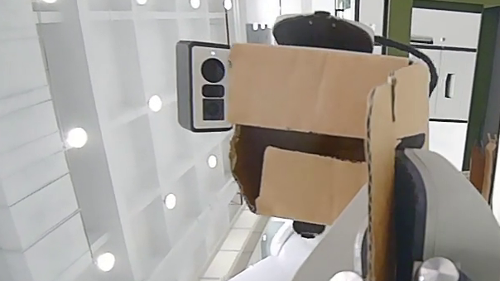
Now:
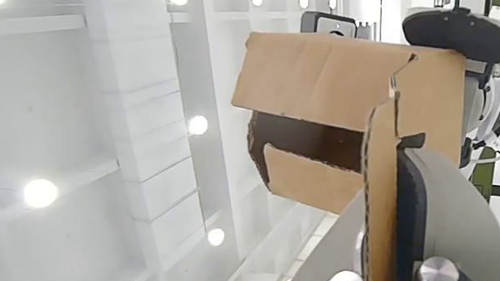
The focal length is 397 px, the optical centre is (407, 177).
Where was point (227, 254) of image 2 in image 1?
[120, 279]
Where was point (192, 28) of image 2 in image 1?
[64, 29]
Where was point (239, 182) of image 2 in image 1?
[130, 199]
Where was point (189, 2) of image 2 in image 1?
[60, 0]
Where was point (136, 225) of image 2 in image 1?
[5, 257]
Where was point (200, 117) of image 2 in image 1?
[78, 128]
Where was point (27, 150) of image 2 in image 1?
out of view
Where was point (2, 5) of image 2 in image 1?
out of view
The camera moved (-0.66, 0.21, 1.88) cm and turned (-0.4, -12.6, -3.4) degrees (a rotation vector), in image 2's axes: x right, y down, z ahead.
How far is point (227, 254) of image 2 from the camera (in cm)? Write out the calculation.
In image 1: (120, 279)
Lens distortion: too large to triangulate
Depth by eye ~ 559.3 cm
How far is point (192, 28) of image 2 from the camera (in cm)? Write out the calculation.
In image 1: (64, 29)
Lens distortion: too large to triangulate
Depth by eye ~ 479.4 cm
